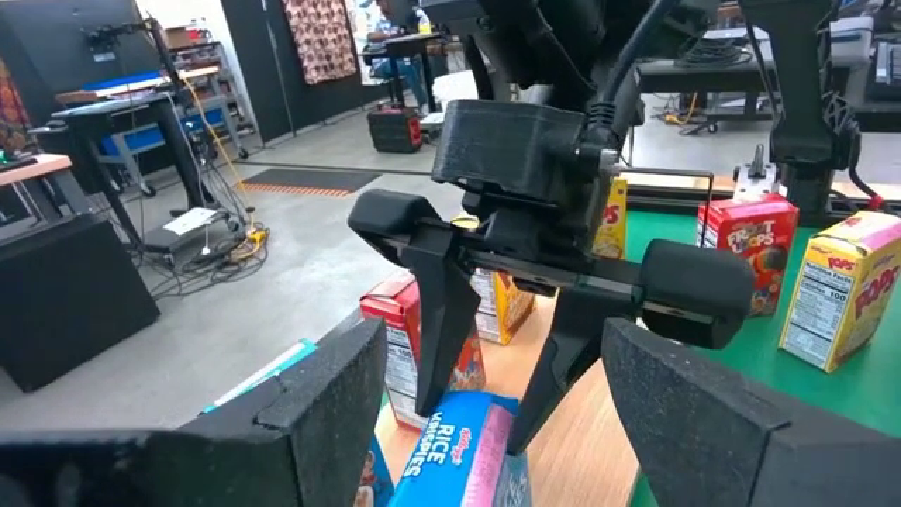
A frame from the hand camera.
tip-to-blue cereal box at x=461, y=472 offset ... 1cm left; 8cm down; 4cm forward.
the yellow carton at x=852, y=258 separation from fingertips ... 38cm.
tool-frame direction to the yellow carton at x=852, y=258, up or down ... Down.
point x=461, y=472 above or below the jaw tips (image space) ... Below.
